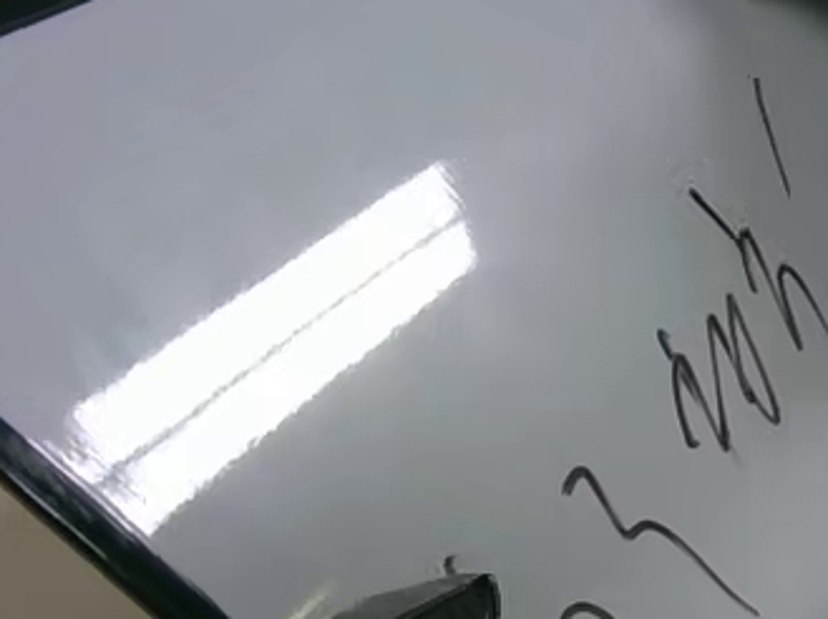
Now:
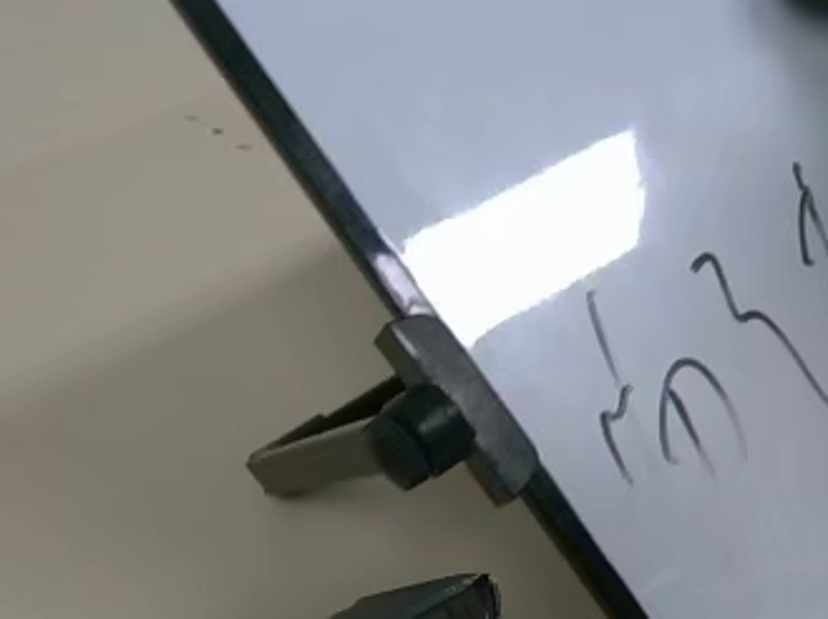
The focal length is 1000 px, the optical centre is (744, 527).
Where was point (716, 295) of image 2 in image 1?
[596, 515]
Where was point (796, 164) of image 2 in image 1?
[661, 329]
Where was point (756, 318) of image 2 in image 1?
[647, 529]
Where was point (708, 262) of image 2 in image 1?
[581, 478]
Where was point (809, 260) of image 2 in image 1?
[693, 441]
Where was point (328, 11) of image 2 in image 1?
[45, 280]
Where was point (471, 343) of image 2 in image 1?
out of view
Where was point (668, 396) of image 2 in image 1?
out of view
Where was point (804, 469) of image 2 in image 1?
out of view
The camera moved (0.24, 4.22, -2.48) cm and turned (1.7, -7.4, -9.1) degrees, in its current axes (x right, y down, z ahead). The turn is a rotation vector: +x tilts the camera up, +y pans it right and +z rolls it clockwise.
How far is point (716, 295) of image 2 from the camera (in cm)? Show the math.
In image 1: (596, 515)
Lens distortion: small
With the camera's turn undone = (596, 515) rotated by (-1.7, 7.4, 9.1) degrees = (727, 532)
Shift in y = 532 - 295 = 237 px
Pixels from centre = 532 - 527 = 5 px
Depth = (focal length * move down - pixels from centre * move ahead) / shift = (1000 * 4.22 - 5 * (-2.48)) / 237 = (4220 - (-12.4)) / 237 = 4232.4 / 237 = 17.9 cm
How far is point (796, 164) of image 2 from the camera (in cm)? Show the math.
In image 1: (661, 329)
Lens distortion: small
With the camera's turn undone = (661, 329) rotated by (-1.7, 7.4, 9.1) degrees = (820, 359)
Shift in y = 359 - 164 = 195 px
Pixels from centre = 359 - 527 = -168 px
Depth = (focal length * move down - pixels from centre * move ahead) / shift = (1000 * 4.22 - (-168) * (-2.48)) / 195 = (4220 - 416.64) / 195 = 3803.36 / 195 = 19.5 cm
